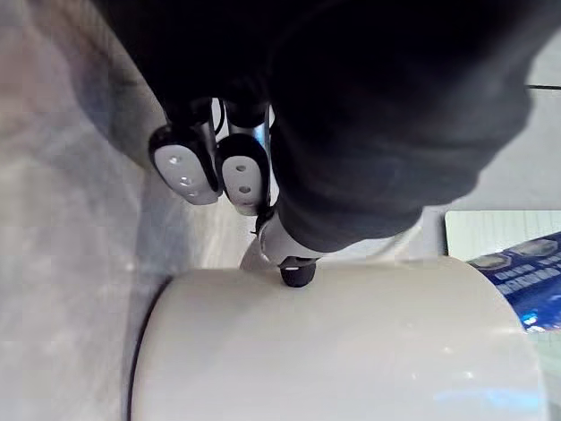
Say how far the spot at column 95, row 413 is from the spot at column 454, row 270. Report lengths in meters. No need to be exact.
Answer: 0.15
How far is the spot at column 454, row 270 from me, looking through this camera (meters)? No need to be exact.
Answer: 0.13
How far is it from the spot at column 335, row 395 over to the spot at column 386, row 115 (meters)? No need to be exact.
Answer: 0.09
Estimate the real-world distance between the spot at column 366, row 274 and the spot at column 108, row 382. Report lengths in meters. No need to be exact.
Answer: 0.10
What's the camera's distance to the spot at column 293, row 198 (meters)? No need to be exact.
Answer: 0.07
